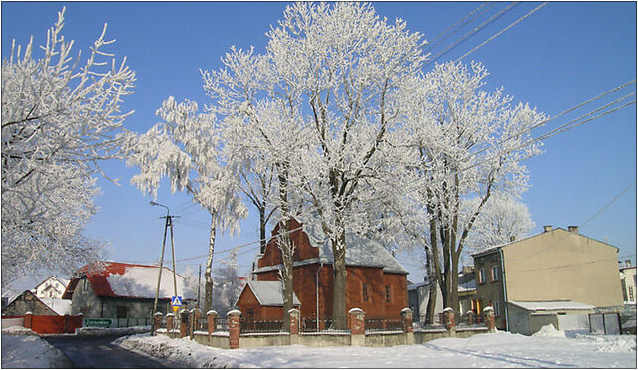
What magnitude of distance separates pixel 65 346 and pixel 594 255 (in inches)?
1441

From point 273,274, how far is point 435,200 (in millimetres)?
12729

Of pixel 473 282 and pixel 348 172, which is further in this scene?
pixel 473 282

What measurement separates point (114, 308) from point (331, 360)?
39556mm

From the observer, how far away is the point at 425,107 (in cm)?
3155

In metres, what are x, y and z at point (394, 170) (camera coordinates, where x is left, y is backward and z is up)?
(-3.91, -26.28, 0.75)

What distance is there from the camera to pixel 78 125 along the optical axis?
9.28m

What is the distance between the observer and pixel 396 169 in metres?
26.0

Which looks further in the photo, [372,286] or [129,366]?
[372,286]

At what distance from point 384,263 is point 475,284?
12.5 meters

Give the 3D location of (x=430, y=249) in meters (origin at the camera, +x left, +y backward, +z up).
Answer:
(-7.89, -35.56, -4.52)

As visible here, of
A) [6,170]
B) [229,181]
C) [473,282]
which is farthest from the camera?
[473,282]

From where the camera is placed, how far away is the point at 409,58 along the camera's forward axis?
24094 mm

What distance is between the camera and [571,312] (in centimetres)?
3425

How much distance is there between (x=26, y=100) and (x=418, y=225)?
26.5 m

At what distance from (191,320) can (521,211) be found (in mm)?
38489

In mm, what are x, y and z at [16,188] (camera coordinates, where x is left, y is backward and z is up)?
(5496, -9156, -63)

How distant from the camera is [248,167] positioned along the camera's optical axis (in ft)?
105

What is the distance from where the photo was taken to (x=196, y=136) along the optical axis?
110 ft

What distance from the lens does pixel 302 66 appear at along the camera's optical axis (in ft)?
81.9

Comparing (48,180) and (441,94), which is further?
(441,94)

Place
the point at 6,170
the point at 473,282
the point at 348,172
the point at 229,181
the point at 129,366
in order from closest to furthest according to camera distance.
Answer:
the point at 6,170 < the point at 129,366 < the point at 348,172 < the point at 229,181 < the point at 473,282

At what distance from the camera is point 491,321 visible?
29484 millimetres
